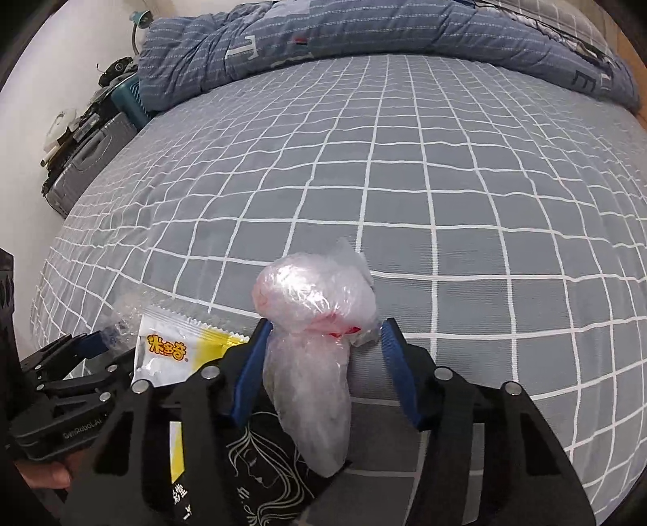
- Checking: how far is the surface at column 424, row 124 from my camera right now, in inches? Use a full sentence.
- The picture puts the surface at column 424, row 124 at a depth of 9.5 inches.
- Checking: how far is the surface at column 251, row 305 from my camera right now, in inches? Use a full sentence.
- The picture puts the surface at column 251, row 305 at a depth of 6.1 inches.
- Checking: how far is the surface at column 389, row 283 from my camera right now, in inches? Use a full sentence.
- The picture puts the surface at column 389, row 283 at a depth of 5.7 inches.
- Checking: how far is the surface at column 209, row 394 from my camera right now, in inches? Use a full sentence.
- The picture puts the surface at column 209, row 394 at a depth of 2.4 inches.
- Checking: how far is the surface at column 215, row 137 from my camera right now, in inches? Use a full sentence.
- The picture puts the surface at column 215, row 137 at a depth of 13.4 inches.
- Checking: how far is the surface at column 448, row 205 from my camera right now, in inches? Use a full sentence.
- The picture puts the surface at column 448, row 205 at a depth of 6.5 inches.
